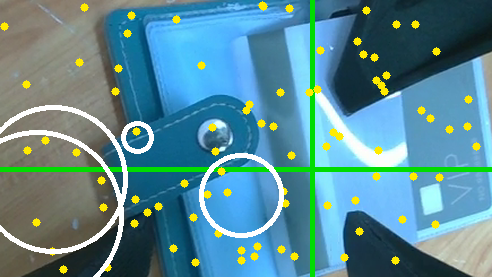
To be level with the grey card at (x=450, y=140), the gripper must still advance 0.05 m.
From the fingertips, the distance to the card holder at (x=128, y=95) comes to 0.05 m.
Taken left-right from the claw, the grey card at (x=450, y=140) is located 0.08 m right.
